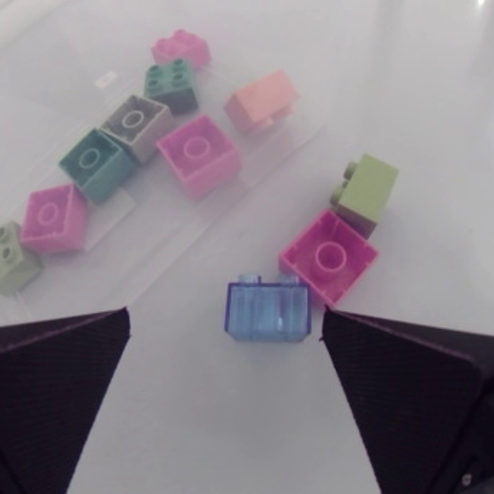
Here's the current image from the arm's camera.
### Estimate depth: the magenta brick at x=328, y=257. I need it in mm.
Roughly 133 millimetres

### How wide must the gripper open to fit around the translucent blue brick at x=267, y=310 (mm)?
Roughly 22 millimetres

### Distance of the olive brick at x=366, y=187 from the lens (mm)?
Roughly 129 millimetres

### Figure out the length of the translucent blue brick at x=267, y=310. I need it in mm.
Roughly 31 millimetres

